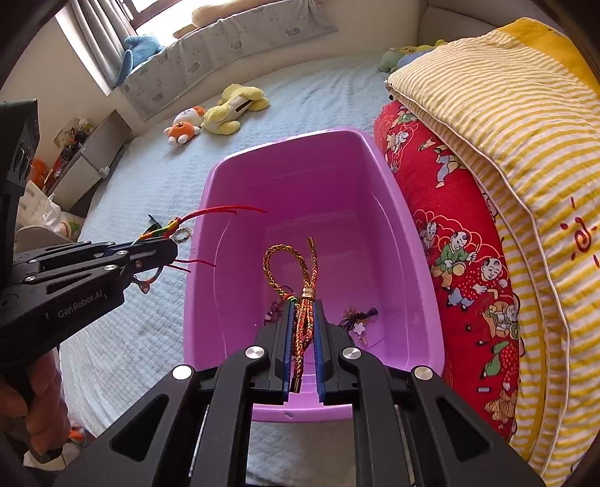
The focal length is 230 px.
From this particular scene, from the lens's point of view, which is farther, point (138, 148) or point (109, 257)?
point (138, 148)

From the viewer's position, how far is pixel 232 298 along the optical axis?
1.047ft

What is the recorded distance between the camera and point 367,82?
0.675 metres

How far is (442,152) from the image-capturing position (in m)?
0.229

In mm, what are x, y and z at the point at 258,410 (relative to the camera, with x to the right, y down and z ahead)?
(-38, 138, 170)

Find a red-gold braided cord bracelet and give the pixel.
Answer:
[289, 263]

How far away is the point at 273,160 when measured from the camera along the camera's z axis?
345mm

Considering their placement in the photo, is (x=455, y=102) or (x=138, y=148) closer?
(x=455, y=102)

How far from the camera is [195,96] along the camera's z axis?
36.39 inches

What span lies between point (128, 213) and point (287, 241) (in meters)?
0.650

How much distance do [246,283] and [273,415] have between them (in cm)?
23.6

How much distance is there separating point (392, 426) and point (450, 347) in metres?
0.189

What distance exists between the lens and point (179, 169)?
26.53 inches

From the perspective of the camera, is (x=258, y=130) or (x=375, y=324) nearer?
(x=375, y=324)

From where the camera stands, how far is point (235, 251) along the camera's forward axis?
0.355 metres

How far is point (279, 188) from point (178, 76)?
107.1 centimetres

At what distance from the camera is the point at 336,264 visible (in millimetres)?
415

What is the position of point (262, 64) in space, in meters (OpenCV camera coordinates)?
(-0.198, -0.966, 0.853)
